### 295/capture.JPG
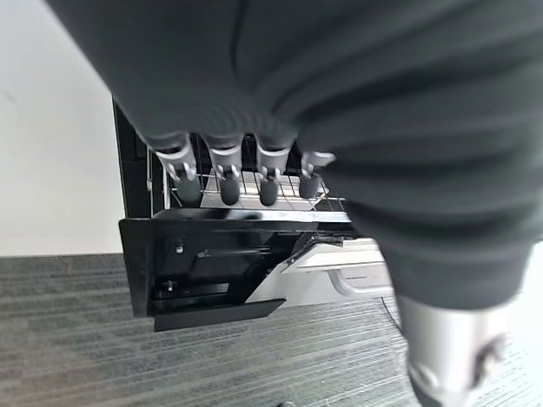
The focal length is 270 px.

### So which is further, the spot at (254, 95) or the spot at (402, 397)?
The spot at (402, 397).

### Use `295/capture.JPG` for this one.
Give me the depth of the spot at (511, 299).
Roughly 6.5 cm from the viewpoint.

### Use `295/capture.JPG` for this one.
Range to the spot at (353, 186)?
Approximately 6.4 cm.

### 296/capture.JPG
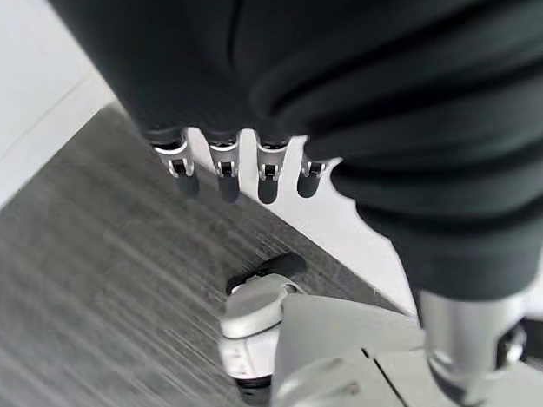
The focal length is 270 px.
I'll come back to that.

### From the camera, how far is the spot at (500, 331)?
Looks like 6.7 cm.

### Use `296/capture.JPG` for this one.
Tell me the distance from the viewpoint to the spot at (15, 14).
It's about 44.4 cm away.

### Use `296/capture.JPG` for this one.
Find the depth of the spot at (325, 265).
Roughly 61.9 cm from the viewpoint.

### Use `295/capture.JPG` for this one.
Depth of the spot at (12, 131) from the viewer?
Maybe 39.3 cm.

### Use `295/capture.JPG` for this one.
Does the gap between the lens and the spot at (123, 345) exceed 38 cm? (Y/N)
Y

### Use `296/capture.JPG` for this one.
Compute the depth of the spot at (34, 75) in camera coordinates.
53.2 cm from the camera.

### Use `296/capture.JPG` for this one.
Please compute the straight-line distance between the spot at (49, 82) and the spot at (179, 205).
It's about 34.4 cm.

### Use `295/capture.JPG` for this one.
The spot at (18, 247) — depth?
Approximately 62.9 cm.

